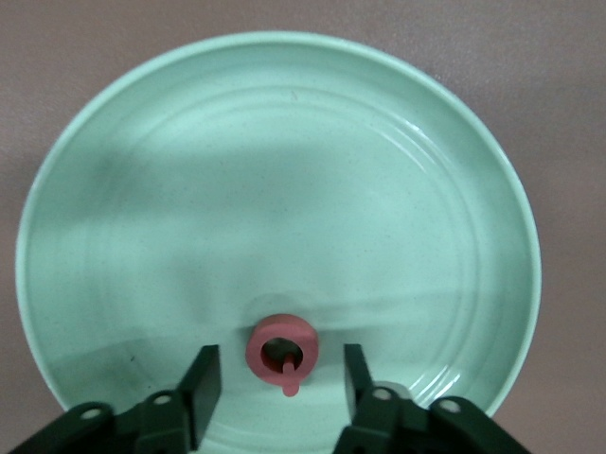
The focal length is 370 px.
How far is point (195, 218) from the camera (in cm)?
15.3
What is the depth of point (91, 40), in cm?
13.8
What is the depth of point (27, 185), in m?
0.153
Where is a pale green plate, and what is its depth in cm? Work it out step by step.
Pixel: (285, 170)
Edges: (17, 243), (538, 243)
Apparent span = 538 - 17 = 521 px
Physical span ≈ 18.8 cm
Depth = focal length × physical span / apparent span = 370 × 18.8 / 521 = 13.4 cm
